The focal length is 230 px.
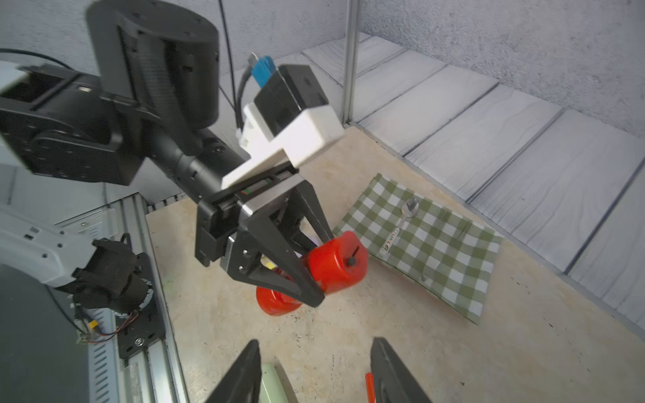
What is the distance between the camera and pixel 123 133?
0.162 metres

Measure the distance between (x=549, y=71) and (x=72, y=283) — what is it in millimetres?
831

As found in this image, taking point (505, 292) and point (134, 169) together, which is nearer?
point (134, 169)

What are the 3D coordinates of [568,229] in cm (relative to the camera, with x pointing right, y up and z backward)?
(49.1, -2.6, -44.1)

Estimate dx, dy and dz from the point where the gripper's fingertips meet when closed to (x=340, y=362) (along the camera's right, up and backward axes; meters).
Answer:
(0.036, -0.181, -0.285)

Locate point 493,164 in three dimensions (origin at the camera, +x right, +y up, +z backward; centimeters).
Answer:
(39.9, 10.7, -51.4)

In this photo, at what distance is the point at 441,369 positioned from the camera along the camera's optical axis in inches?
14.58

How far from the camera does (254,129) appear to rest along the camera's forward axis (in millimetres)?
133

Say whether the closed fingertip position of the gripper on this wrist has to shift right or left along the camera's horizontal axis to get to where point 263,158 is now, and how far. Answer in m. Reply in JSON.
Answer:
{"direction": "left", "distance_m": 0.034}

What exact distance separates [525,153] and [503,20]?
235 millimetres

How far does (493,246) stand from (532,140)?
208mm

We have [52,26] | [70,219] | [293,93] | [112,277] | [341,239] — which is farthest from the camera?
[70,219]

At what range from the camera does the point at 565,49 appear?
368 mm

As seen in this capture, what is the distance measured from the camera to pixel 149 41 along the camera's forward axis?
0.132 meters

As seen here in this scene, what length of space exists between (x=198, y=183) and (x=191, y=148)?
0.082 ft

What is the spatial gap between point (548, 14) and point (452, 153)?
0.268 meters

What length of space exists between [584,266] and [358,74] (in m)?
0.713

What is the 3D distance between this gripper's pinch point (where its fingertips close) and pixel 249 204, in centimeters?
9.7

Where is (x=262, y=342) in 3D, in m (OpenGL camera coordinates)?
(-0.098, -0.211, -0.401)

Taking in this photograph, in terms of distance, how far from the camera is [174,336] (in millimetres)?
412

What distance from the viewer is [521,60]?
16.42 inches

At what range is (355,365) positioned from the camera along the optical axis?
377 millimetres

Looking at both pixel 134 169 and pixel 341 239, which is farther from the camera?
pixel 134 169

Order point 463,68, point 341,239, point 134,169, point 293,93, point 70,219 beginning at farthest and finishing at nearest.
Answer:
point 70,219 > point 463,68 > point 134,169 > point 341,239 > point 293,93

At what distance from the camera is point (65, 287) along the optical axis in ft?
1.096

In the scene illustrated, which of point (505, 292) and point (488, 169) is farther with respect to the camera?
point (488, 169)

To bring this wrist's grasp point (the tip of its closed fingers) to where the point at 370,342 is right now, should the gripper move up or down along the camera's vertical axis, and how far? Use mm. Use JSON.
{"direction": "down", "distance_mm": 158}
